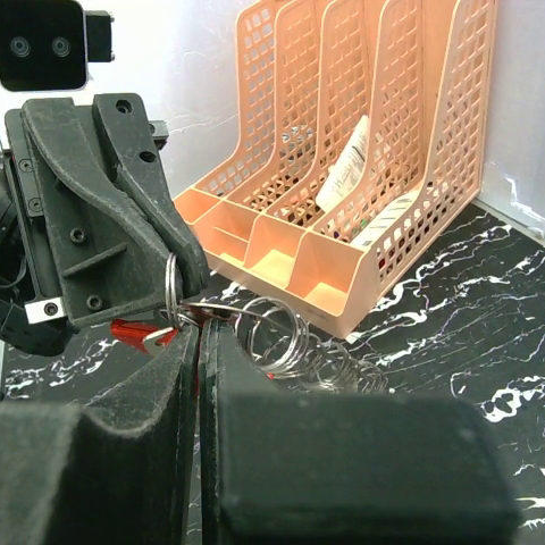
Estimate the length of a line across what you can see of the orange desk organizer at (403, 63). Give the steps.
Physical size ≈ 36.7 cm
Edges: (239, 106), (478, 189)
Size in pixels = √((478 − 239)² + (189 − 106)²) = 253 px
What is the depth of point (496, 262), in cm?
52.4
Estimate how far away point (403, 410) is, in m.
0.034
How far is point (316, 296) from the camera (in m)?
0.567
